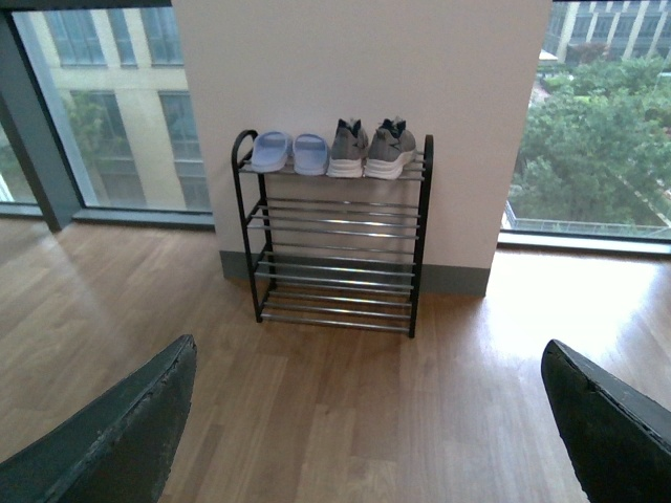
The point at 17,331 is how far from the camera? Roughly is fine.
The distance from the camera to the point at 17,331 is 1.32 meters.
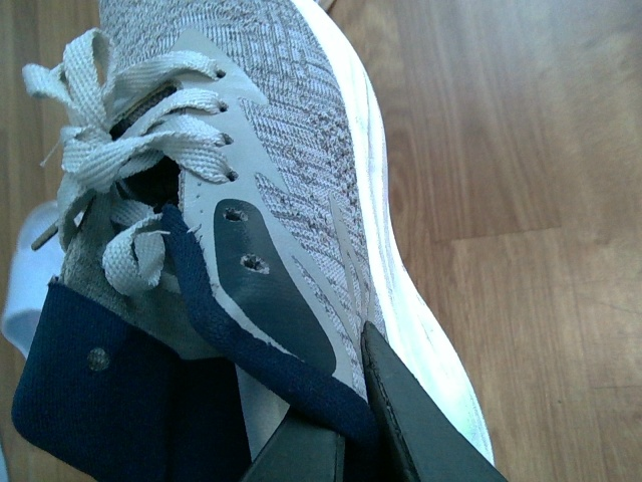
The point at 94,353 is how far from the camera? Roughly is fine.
The distance from the camera to the point at 94,353 is 0.09 meters.
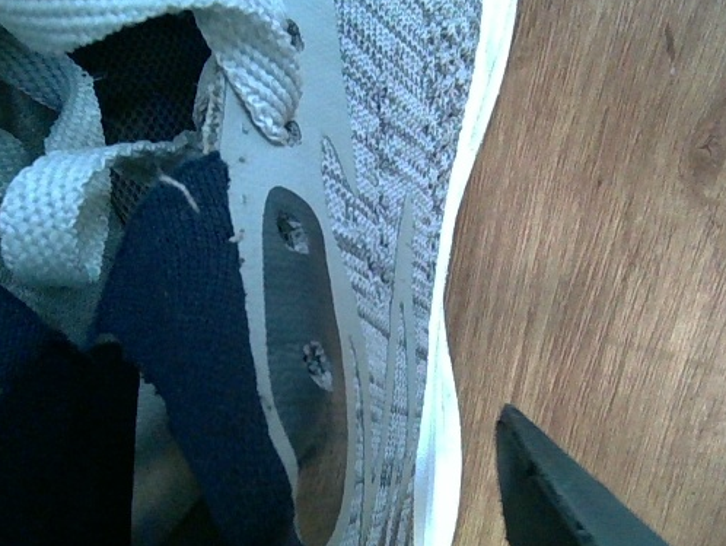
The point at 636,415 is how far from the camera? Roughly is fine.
The distance from the camera to the point at 636,415 is 0.15 meters.
